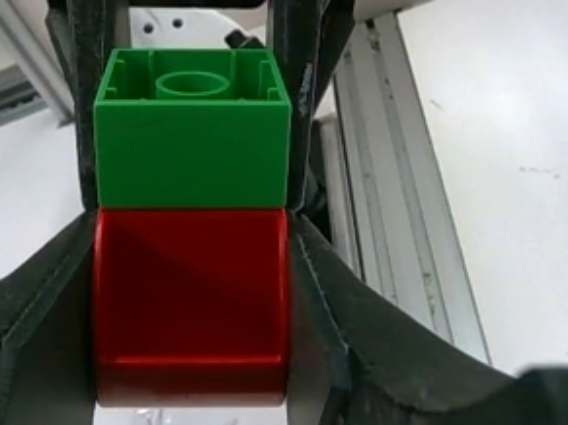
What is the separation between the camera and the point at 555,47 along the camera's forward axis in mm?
624

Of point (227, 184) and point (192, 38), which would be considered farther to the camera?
point (192, 38)

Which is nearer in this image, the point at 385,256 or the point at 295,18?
the point at 295,18

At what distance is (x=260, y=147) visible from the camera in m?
0.125

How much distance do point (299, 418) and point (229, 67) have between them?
71 mm

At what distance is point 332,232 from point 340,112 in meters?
0.143

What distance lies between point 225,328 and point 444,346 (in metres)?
0.050

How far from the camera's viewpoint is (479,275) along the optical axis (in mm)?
504

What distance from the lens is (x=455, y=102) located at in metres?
0.627

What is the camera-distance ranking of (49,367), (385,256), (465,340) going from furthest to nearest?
(385,256) > (465,340) > (49,367)

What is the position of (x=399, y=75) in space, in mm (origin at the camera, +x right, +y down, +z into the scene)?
(102, -123, 684)

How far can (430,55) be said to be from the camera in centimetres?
68.4

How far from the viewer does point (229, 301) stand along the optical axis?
12.7 cm

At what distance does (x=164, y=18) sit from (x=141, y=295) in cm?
38.0

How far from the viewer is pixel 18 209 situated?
0.773m

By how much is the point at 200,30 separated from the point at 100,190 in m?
0.378

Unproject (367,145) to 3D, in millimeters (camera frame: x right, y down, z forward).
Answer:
(68, -56, 636)

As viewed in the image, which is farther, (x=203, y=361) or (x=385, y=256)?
(x=385, y=256)

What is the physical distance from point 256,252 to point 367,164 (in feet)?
1.640

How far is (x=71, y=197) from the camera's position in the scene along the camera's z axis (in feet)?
2.458

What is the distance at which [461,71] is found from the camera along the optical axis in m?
0.650

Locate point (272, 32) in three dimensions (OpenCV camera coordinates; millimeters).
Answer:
(-3, -39, 163)

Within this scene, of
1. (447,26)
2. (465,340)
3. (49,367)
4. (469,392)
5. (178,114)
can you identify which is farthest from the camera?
(447,26)
